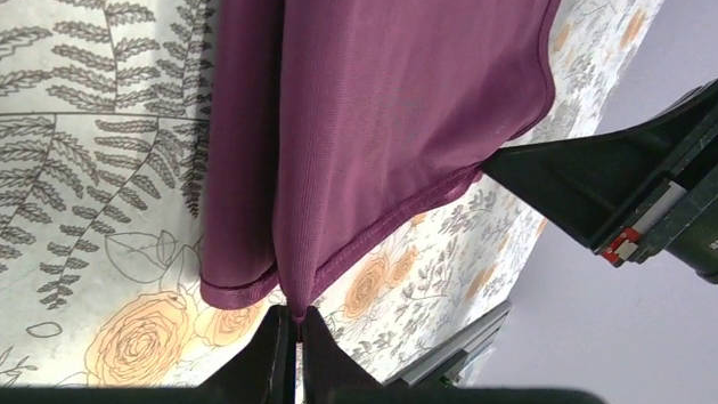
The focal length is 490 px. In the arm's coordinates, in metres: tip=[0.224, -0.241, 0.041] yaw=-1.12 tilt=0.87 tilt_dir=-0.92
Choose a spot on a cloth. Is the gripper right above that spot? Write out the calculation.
Cloth: at (383, 78)
Where the gripper would land: (254, 282)
Gap right in the image: about 0.077 m
Gap up in the image: about 0.042 m
Image right, in the arm's axes = (cos(yaw), sin(yaw)) = (cos(-1.12), sin(-1.12)) = (0.436, -0.900)
Image up, in the arm's axes = (-sin(yaw), cos(yaw)) = (0.900, 0.436)
Move = gap right * image right + gap up * image up = 0.077 * (0.436, -0.900) + 0.042 * (0.900, 0.436) = (0.071, -0.051) m
New position = tip + move = (0.224, -0.241) + (0.071, -0.051) = (0.295, -0.292) m
Distance to move = sqrt(0.071^2 + (-0.051)^2) = 0.087 m
Lined up (within 0.02 m)? 0.087 >= 0.02, so no
